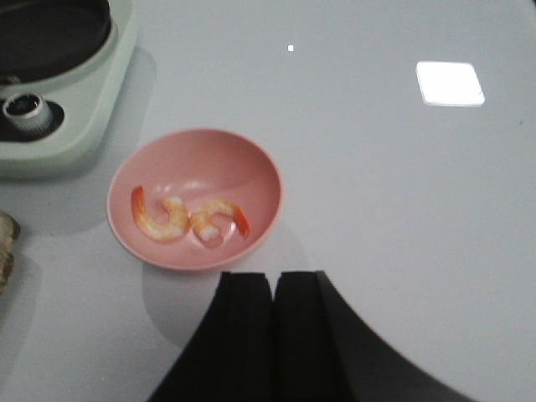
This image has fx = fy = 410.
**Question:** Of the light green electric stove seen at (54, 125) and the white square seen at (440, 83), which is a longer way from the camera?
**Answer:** The white square

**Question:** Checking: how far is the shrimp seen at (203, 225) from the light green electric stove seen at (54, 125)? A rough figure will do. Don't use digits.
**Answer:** Six inches

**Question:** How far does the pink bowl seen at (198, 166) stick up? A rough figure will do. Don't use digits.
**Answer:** Two inches

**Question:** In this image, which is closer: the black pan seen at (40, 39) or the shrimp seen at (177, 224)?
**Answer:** The shrimp

